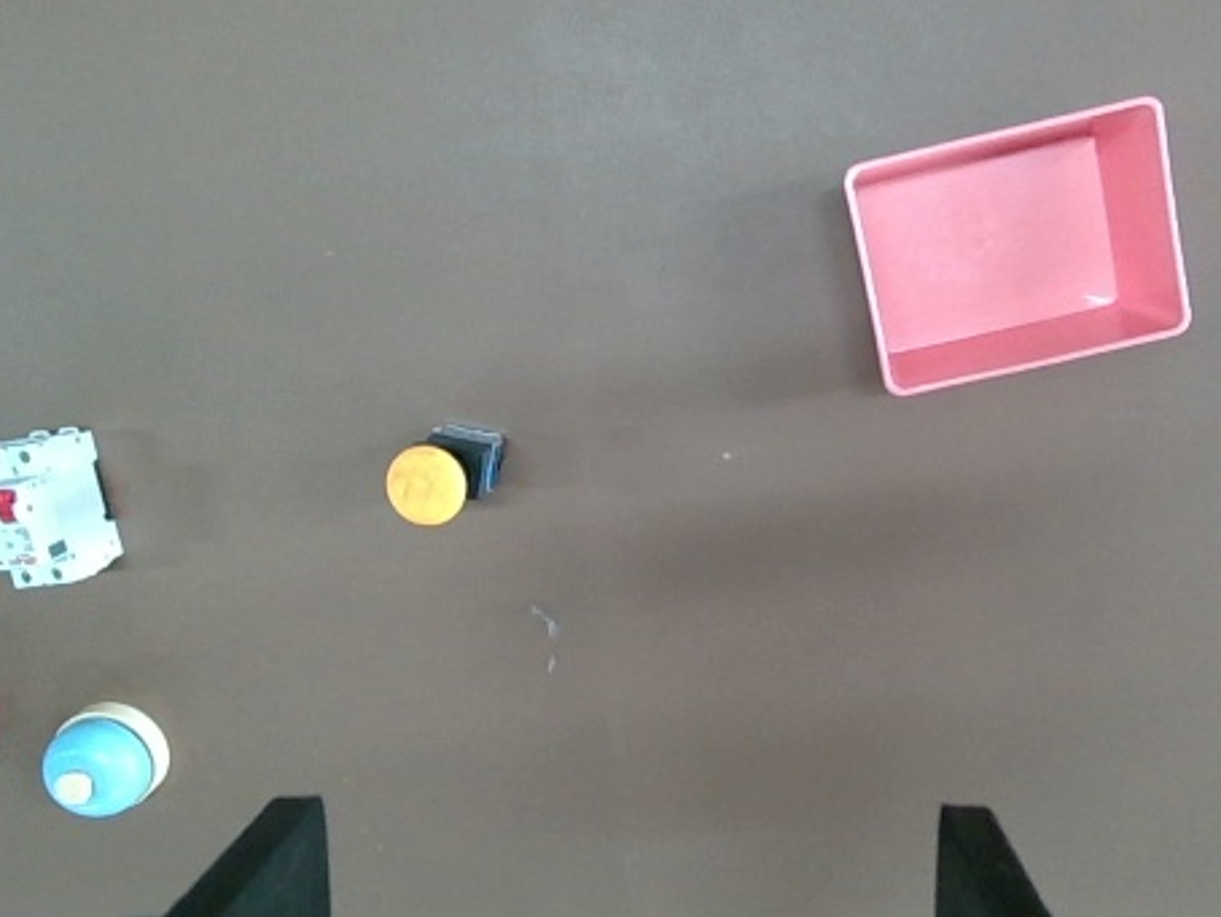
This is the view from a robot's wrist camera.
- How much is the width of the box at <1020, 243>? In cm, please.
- I'd estimate 15.2 centimeters.
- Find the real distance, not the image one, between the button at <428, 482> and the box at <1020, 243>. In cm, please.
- Close to 32.3 centimeters.
